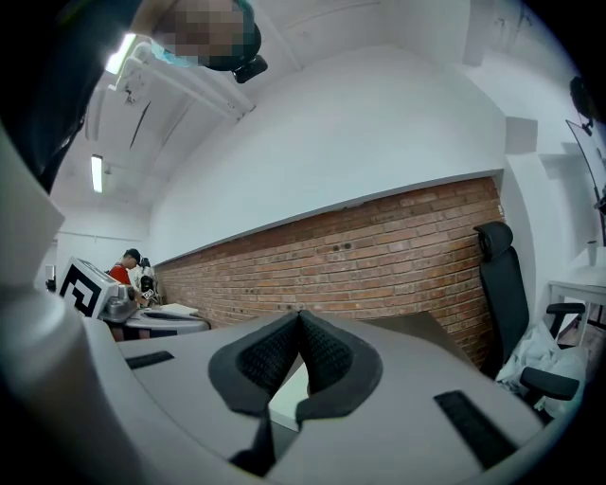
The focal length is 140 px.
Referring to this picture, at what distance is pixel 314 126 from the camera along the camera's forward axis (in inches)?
34.18

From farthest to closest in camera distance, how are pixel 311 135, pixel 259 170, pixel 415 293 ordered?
pixel 259 170
pixel 311 135
pixel 415 293

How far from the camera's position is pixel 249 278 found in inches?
44.11

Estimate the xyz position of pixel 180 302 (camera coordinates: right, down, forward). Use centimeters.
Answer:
(-192.6, 104.7, 173.0)

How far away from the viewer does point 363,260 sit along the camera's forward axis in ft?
2.54

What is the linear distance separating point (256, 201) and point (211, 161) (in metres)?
1.09

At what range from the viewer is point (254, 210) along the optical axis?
1.00 meters

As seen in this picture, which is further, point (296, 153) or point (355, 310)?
point (296, 153)

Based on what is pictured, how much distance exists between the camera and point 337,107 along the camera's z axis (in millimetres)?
808

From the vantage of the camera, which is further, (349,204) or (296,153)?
(296,153)

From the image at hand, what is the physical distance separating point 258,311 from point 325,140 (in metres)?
1.34

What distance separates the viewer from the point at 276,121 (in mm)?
1051

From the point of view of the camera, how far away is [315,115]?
88.0 cm

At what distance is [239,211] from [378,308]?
116.8 cm

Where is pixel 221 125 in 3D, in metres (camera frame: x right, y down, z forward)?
(-1.140, -1.569, 1.544)

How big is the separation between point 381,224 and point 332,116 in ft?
2.64

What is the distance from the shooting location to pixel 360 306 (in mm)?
743

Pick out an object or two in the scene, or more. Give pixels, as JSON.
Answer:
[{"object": "board", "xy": [289, 398]}]
